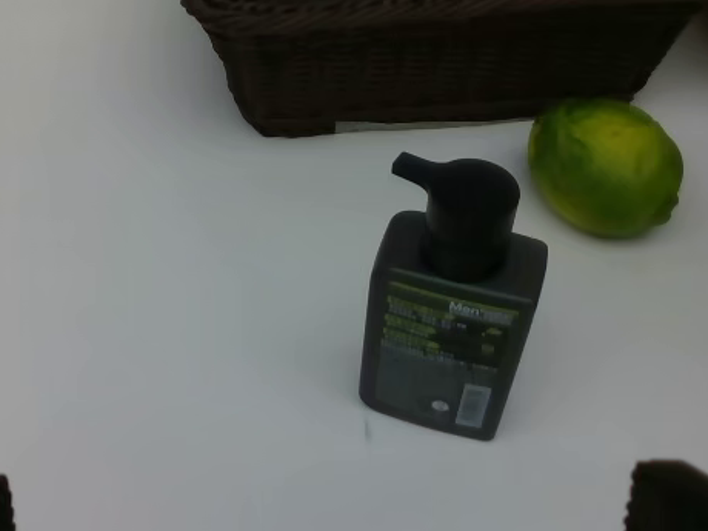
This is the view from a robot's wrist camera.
Which sits closer to the frame's right border: the dark bottle located at (457, 282) or the green citrus?
The green citrus

Which sits closer to the frame's right border: the green citrus or the dark bottle located at (457, 282)?
The green citrus

Scanning this photo from top to bottom, which do you reach first, the dark bottle located at (457, 282) or the green citrus?
The green citrus

